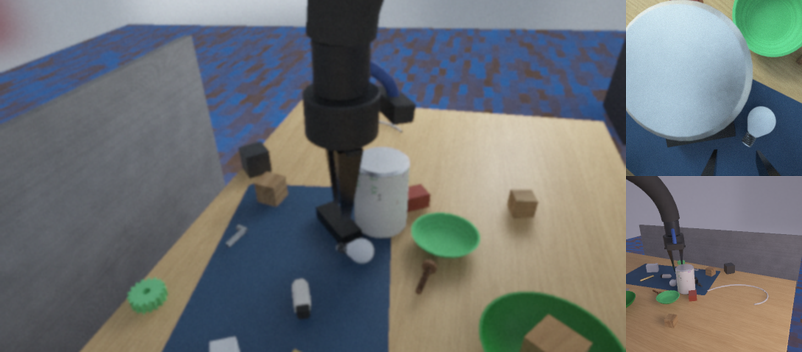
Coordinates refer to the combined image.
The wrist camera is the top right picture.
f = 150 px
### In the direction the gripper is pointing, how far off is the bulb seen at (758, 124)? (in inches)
1.3

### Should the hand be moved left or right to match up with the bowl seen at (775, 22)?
right

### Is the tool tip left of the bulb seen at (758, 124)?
yes

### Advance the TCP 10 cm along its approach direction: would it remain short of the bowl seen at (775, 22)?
no

